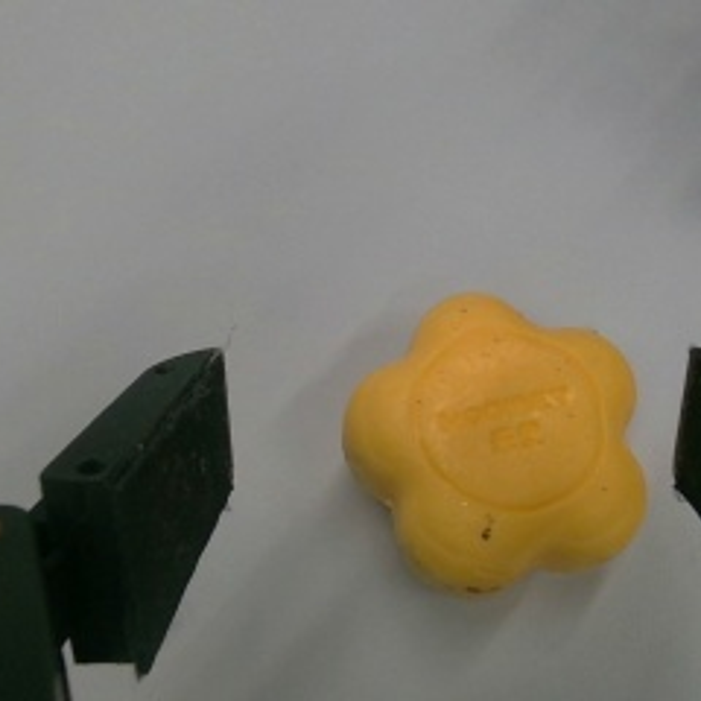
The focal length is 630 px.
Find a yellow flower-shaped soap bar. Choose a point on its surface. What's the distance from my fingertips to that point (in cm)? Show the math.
Where the fingertips would meet: at (443, 387), depth ~ 11.2 cm
Yellow flower-shaped soap bar: at (486, 448), depth ~ 12.1 cm
Ahead = object depth - fingertip depth = 12.1 - 11.2 = 0.9 cm
Right of the fingertips ~ 0.9 cm
Down from the fingertips ~ 1.2 cm
Total distance = sqrt(ahead**2 + right**2 + down**2) = sqrt(0.9**2 + 0.9**2 + 1.2**2) = 1.7 cm
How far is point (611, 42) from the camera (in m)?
0.22
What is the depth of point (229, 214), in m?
0.19
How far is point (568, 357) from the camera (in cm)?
13.2
